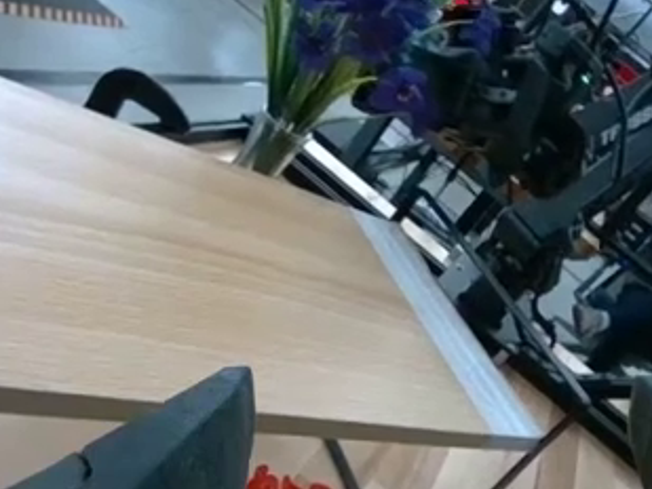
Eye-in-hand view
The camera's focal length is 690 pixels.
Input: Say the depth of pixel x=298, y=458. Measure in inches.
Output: 18.7 inches.
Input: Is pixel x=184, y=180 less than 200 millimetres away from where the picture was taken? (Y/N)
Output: N.
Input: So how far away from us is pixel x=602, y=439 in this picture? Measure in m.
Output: 0.775 metres.
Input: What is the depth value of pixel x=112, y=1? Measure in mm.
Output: 3686 millimetres.
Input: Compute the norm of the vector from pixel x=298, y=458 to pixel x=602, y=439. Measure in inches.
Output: 18.4 inches.
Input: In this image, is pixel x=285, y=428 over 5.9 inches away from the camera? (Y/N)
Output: Y.
